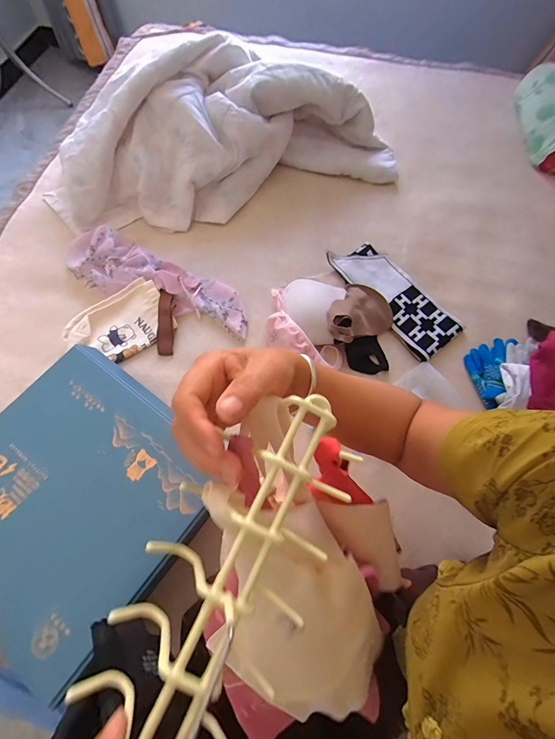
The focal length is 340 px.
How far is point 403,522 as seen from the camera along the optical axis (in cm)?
72.8

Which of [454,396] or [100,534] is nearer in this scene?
[100,534]

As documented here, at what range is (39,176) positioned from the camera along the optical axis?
2.835 ft

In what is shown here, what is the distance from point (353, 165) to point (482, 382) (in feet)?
2.087

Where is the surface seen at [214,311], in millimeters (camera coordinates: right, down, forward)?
(-130, -119, 693)

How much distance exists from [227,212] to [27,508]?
706mm

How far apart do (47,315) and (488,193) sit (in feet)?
3.431

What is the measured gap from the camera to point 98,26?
1760mm

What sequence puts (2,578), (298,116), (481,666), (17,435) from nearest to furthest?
(481,666)
(2,578)
(17,435)
(298,116)

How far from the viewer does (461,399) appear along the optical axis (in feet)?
2.132

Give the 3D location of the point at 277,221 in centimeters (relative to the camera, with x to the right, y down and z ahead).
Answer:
(-0.1, -36.3, 82.7)

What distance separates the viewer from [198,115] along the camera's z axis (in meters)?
0.710

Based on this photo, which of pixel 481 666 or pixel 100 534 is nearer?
pixel 481 666

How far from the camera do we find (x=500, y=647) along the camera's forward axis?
8.21 inches

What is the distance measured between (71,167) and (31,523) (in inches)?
27.67

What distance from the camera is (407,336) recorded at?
2.268ft

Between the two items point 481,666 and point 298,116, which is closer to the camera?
point 481,666

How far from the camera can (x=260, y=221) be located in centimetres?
81.7

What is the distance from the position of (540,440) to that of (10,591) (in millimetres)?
585

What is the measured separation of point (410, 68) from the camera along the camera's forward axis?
42.87 inches

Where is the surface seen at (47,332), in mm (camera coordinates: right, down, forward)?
(-476, -76, 698)

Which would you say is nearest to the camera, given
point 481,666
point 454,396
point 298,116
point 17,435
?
point 481,666

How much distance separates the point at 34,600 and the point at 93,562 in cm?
7.5
